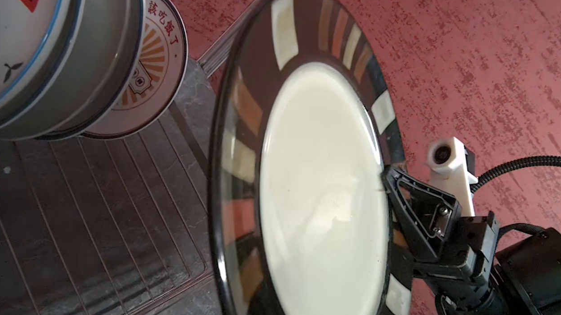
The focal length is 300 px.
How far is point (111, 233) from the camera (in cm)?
34.3
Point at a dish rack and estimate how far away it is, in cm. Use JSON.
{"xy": [45, 242], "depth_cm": 28.6}
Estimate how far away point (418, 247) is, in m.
0.248
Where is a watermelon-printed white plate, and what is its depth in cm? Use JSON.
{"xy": [0, 52], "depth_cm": 21.3}
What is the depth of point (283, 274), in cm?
12.7
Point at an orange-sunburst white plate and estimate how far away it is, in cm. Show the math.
Location: (147, 96)
Endpoints: (119, 138), (174, 6)
Apparent size = sqrt((174 - 119)**2 + (138 - 6)**2) = 143 px
Actual size ~ 15.5 cm
Depth = focal length * actual size / apparent size = 300 * 15.5 / 143 = 32.5 cm
